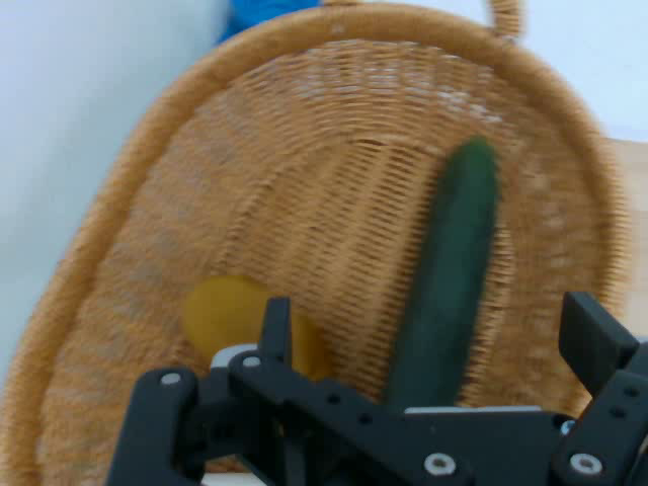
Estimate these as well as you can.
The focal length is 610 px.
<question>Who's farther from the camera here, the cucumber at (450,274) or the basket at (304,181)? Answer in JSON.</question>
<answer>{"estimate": "basket"}</answer>
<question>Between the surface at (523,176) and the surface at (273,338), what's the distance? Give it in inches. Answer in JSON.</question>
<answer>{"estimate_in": 9.2}</answer>
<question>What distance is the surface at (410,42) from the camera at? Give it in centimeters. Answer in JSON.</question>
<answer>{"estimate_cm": 34.0}</answer>
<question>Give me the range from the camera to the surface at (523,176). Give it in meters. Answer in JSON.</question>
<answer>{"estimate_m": 0.338}</answer>
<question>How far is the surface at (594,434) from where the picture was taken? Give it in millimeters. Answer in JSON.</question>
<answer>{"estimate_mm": 100}</answer>
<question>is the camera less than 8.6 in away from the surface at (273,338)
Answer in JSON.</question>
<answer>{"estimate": true}</answer>
